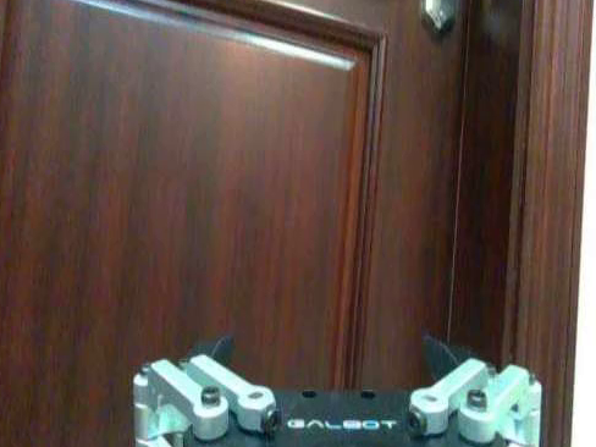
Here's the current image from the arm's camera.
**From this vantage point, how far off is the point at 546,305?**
Roughly 16.3 inches

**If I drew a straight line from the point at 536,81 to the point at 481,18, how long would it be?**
Roughly 4.5 inches

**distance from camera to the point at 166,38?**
Roughly 17.7 inches

